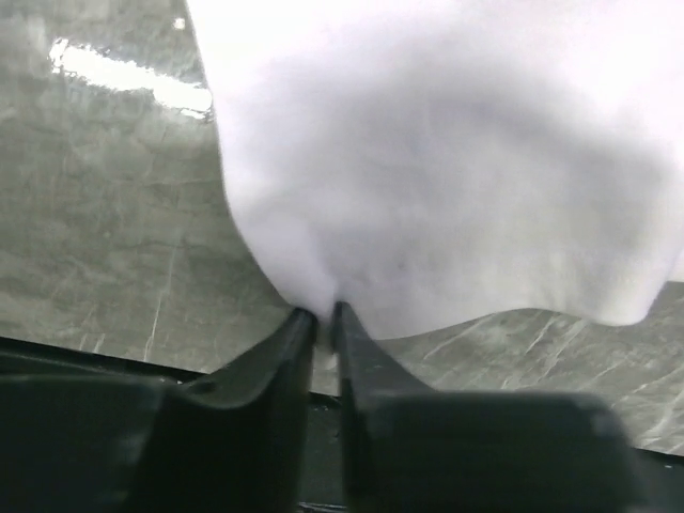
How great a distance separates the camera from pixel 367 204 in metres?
0.131

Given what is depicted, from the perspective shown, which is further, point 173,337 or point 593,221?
point 173,337

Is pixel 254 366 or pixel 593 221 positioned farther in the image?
pixel 593 221

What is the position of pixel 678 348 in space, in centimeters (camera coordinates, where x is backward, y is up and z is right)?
(-18.0, -3.9, 14.7)

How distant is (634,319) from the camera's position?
132 mm

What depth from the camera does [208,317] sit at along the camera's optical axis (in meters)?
0.149

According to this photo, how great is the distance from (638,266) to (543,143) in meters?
0.048

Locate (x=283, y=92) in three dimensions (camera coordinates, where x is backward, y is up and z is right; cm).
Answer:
(-11.3, 4.5, -1.5)

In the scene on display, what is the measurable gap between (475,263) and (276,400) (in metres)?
0.099

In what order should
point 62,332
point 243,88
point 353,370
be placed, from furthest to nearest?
point 62,332 > point 243,88 > point 353,370

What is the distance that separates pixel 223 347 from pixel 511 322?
0.364 feet

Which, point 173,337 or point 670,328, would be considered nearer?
point 173,337

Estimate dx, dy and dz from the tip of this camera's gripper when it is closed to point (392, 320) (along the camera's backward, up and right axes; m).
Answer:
(-0.005, -0.005, 0.025)

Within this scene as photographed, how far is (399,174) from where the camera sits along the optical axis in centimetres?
12.7

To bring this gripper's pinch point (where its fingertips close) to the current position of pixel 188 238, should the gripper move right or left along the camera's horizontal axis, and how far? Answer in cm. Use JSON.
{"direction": "left", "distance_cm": 4.2}

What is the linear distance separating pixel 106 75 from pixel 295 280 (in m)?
0.079

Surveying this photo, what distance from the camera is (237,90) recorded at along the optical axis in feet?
0.366

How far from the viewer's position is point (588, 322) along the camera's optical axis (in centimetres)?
16.7

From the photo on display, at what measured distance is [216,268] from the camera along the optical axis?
0.456ft

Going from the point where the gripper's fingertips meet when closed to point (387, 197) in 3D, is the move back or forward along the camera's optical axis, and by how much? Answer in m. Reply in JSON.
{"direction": "back", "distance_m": 0.019}

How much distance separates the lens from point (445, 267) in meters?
0.143

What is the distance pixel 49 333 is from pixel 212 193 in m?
0.082

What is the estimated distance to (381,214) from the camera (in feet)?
0.437

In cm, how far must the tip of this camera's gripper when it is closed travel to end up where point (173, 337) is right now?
5.6

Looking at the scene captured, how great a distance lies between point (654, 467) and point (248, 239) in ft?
0.815

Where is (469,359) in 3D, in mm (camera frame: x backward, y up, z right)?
(-172, -41, 53)

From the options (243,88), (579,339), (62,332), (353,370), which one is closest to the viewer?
(353,370)
